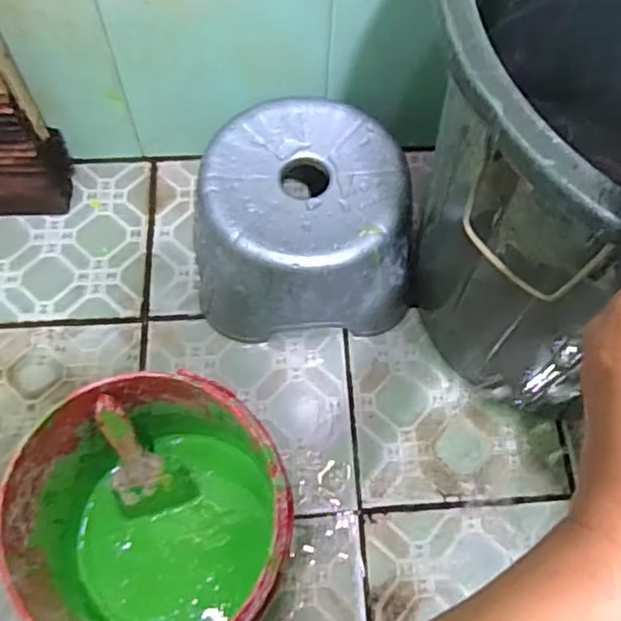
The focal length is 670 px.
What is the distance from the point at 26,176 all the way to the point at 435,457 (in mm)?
477

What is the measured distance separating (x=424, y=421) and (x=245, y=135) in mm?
320

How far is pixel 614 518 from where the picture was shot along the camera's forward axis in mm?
207

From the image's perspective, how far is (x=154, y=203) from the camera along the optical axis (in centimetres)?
74.3

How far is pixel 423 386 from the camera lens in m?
0.660

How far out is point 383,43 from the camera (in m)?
0.622

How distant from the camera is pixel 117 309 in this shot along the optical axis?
700 millimetres

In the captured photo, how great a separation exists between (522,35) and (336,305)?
0.292 meters

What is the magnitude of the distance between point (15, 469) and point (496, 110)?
362mm

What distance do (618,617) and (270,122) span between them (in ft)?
1.725

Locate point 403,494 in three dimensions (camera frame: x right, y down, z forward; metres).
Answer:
(0.087, 0.169, 0.622)

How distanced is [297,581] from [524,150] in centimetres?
43.1

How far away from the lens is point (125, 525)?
58.5 cm

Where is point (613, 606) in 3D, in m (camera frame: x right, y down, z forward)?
(0.089, 0.087, 0.196)

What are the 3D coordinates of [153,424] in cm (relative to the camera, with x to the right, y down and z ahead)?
(-13.8, 10.0, 60.5)

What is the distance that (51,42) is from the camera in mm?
603

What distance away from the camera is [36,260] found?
715mm

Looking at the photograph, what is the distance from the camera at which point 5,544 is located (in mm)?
425
